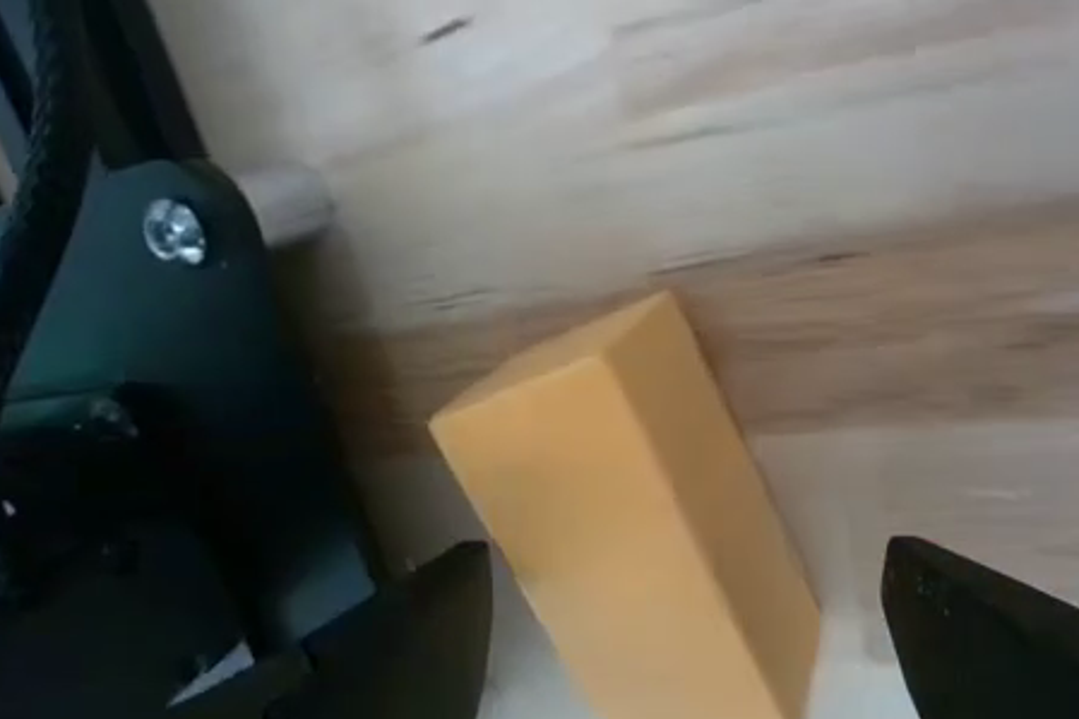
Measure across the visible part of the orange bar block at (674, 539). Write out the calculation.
Real span ≈ 4.0 cm
Edge pixels: (534, 610), (768, 493)
Apparent span = √((768 − 534)² + (610 − 493)²) = 262 px
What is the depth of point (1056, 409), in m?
0.106
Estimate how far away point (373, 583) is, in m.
0.130
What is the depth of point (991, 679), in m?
0.080
